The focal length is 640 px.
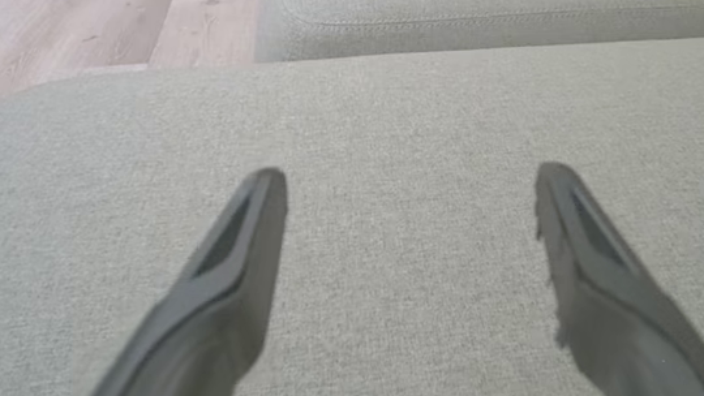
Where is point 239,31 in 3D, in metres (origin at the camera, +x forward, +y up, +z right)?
(1.440, 0.379, -0.255)

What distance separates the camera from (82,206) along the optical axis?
36.3 cm

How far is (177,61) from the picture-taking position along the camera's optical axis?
52.27 inches

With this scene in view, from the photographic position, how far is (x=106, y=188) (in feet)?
1.231

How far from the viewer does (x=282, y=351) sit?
0.905ft

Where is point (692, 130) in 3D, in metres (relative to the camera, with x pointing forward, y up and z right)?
(0.373, 0.041, 0.209)

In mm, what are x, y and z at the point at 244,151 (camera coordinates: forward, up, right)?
(393, 29, -65)

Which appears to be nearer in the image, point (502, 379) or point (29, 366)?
point (502, 379)

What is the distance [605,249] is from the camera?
0.084m

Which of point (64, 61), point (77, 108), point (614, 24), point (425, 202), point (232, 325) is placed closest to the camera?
point (232, 325)

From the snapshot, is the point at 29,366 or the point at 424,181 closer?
the point at 29,366

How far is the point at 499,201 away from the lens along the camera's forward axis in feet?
1.096

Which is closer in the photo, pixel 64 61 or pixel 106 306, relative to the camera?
pixel 106 306

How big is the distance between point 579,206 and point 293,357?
19.9 cm

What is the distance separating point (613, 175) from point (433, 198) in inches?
4.04

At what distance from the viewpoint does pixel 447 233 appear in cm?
31.9

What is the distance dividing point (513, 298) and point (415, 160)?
0.366 ft

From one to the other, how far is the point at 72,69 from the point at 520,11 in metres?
1.000

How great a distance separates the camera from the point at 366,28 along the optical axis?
2.131 ft

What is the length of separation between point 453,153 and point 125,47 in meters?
1.200

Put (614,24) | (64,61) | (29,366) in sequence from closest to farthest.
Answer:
(29,366), (614,24), (64,61)

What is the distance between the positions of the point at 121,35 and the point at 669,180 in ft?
4.452

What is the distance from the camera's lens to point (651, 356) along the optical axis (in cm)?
6.9
